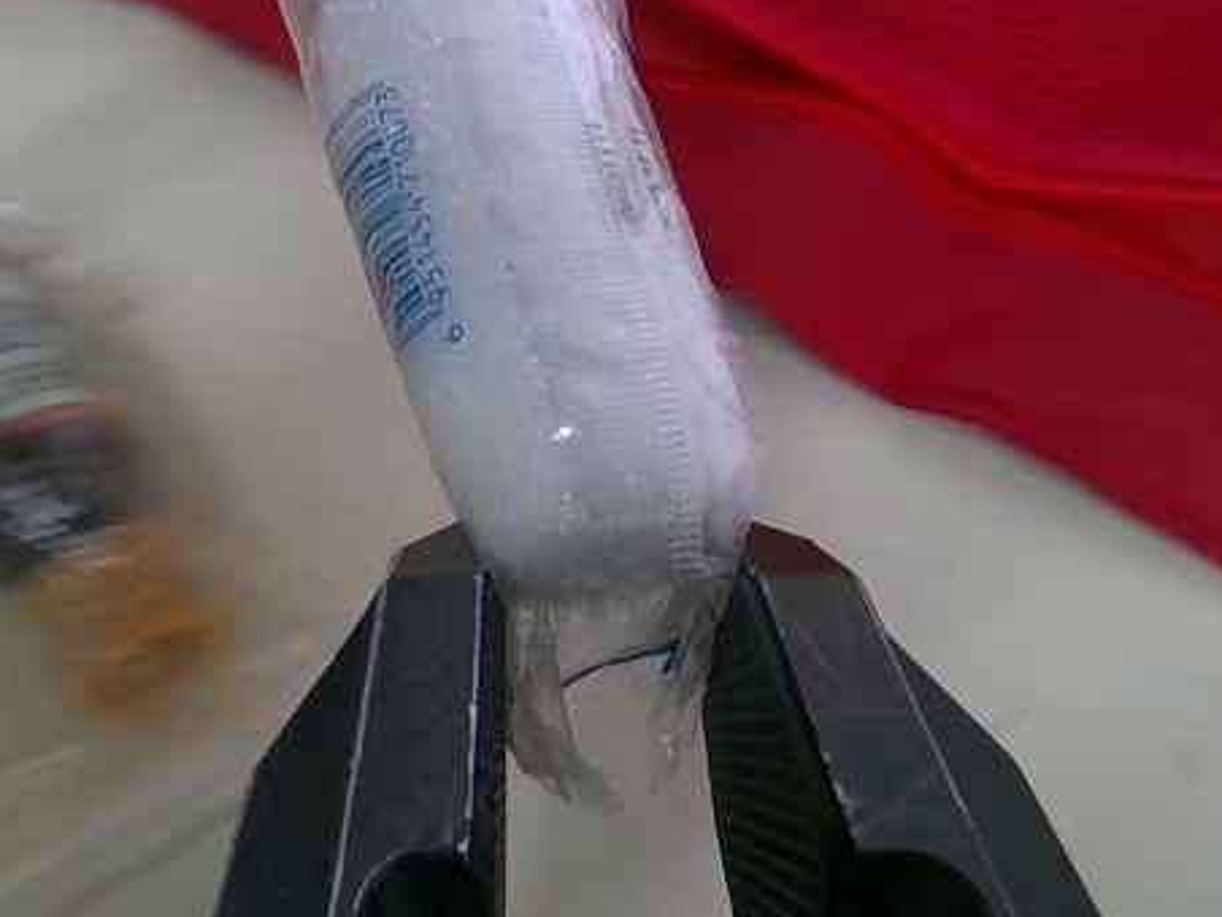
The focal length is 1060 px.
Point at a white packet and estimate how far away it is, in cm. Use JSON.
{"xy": [555, 323], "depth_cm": 8.1}
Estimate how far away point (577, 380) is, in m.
0.080
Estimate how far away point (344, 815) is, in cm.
6.1
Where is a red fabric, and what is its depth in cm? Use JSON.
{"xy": [998, 112], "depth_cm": 16.8}
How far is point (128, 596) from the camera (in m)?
0.123
